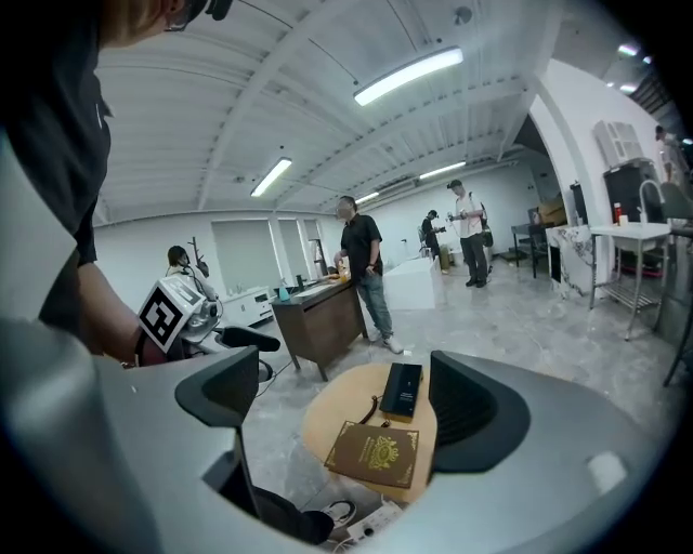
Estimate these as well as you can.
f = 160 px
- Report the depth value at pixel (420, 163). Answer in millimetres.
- 3293 mm
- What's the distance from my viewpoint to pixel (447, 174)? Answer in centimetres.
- 381.0 cm
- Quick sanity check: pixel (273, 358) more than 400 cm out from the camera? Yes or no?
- no
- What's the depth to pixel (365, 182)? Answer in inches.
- 165.6 in
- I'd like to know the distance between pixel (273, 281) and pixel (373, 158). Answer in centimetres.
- 381.3 cm
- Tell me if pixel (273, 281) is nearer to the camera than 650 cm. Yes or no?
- yes
